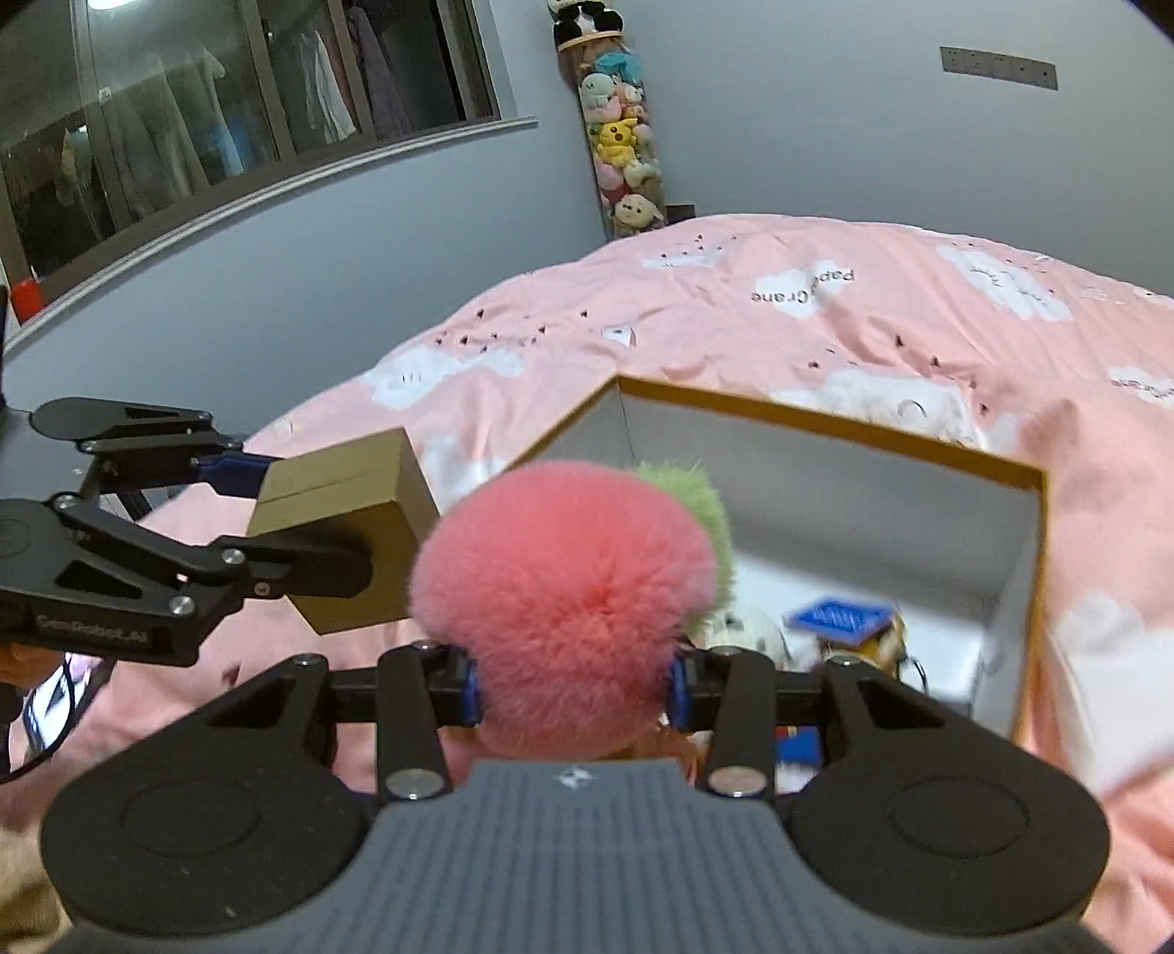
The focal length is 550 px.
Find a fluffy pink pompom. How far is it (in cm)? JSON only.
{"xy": [573, 595], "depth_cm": 10.3}
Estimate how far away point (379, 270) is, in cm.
143.6
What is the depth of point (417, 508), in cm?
18.3
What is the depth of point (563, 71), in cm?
171.7
